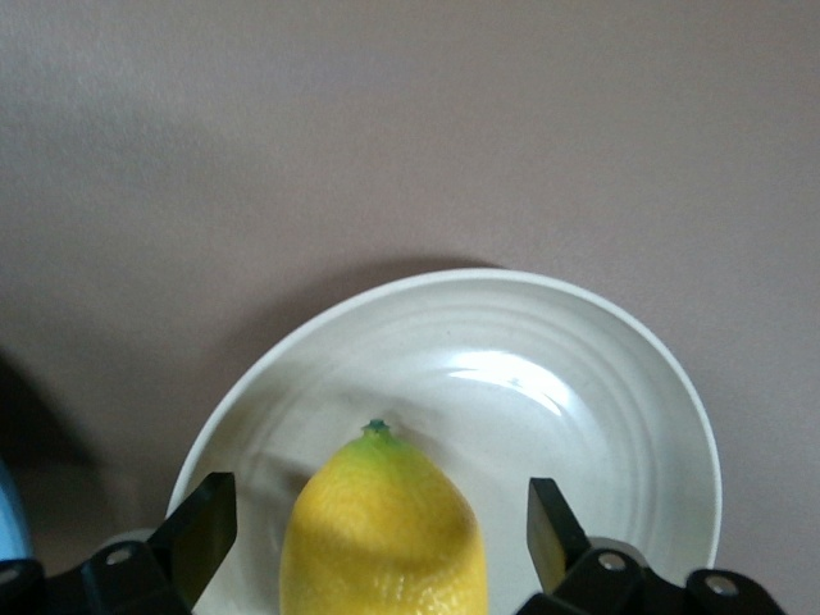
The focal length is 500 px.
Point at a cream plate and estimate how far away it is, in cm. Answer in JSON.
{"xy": [615, 383], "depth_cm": 18.1}
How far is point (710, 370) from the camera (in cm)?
20.5
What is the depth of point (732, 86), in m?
0.19
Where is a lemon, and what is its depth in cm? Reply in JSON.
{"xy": [382, 525], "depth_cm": 13.0}
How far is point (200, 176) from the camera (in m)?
0.16
